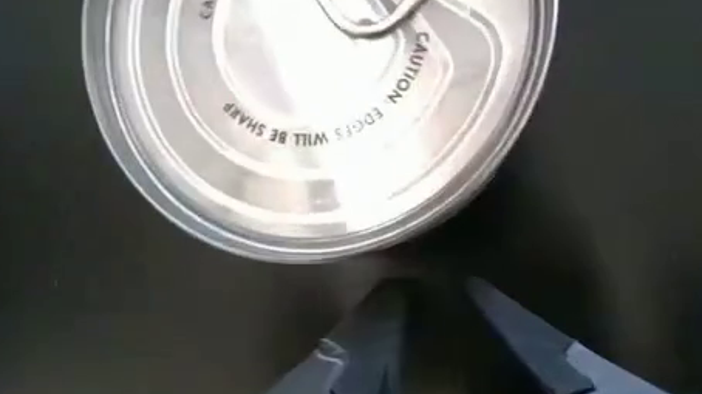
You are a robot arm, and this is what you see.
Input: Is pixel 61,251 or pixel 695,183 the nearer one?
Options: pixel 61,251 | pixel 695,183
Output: pixel 695,183
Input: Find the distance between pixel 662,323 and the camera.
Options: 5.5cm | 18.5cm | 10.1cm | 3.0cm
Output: 10.1cm
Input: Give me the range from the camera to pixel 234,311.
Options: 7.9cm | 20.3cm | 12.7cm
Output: 12.7cm
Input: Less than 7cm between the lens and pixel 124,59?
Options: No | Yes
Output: No
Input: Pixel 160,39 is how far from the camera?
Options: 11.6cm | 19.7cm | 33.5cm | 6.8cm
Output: 11.6cm
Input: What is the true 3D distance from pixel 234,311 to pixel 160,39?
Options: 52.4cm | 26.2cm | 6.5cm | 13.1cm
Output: 6.5cm
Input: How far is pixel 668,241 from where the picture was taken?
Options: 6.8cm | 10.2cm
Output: 10.2cm
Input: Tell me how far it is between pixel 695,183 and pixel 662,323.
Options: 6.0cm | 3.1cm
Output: 3.1cm
